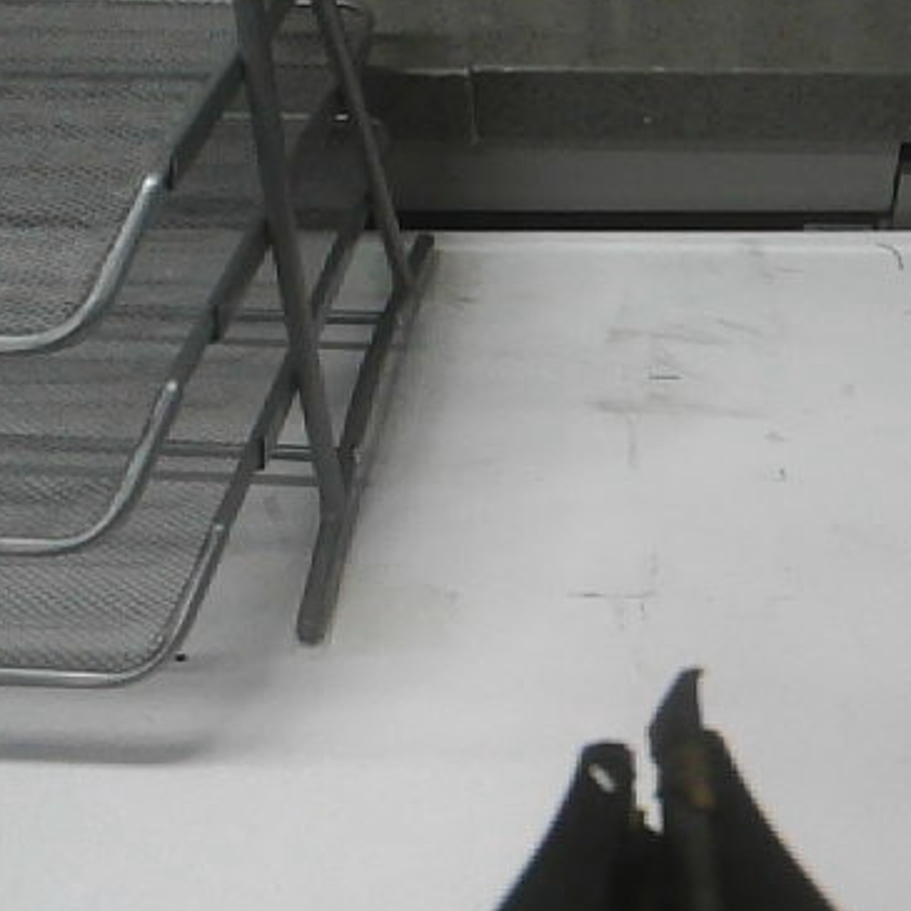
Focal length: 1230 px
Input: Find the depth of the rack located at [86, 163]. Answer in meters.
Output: 0.413
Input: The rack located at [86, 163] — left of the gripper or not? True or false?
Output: True
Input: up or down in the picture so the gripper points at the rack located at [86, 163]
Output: up
